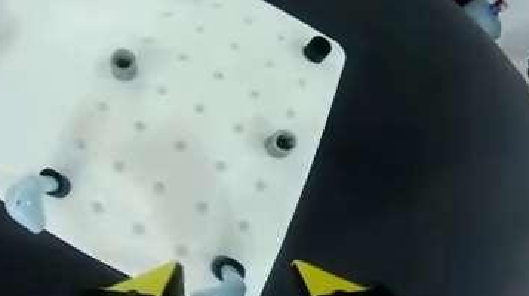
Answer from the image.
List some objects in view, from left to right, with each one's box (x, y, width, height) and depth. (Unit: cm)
light blue plastic part: [4, 175, 55, 59]; 8.3 cm
gray cylindrical peg: [110, 49, 28, 32]; 13.1 cm
gray cylindrical peg: [265, 130, 31, 28]; 14.7 cm

